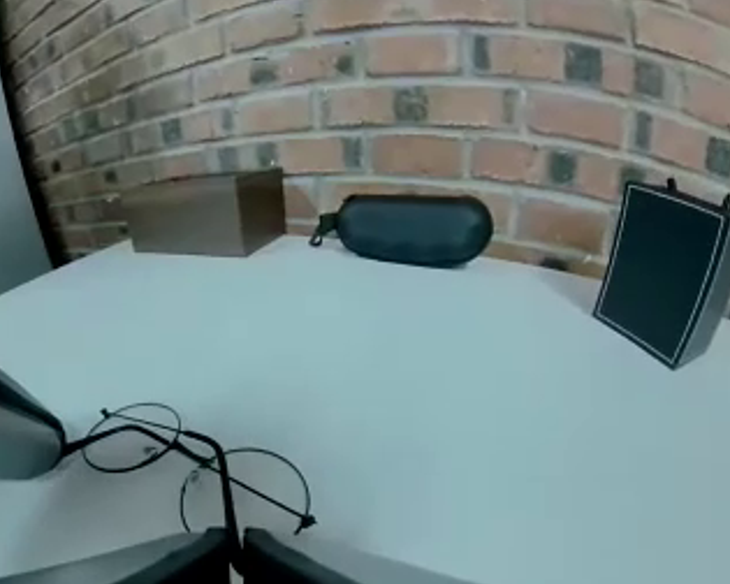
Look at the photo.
Give the depth of the lenses seen at (242,487) relative to the camera. I need it in millimeters. Answer in JSON. Answer: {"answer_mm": 136}
What's the distance to the spot at (522,520) from the camera position? I need it in millimeters. Answer in JSON. Answer: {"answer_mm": 139}
What depth would a depth sensor at the camera report for the spot at (40,302)? I need it in millimeters. Answer in JSON. Answer: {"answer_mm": 294}
